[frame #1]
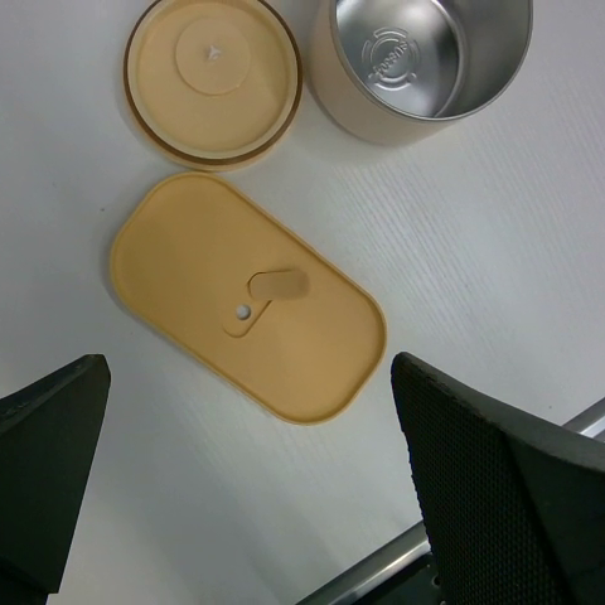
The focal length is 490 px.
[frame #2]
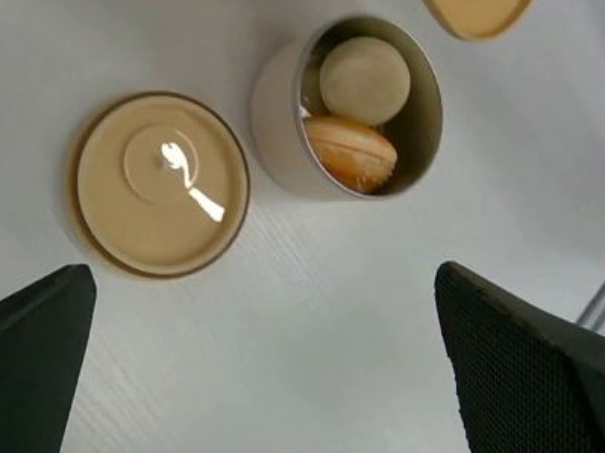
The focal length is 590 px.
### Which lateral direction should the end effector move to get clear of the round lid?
Right

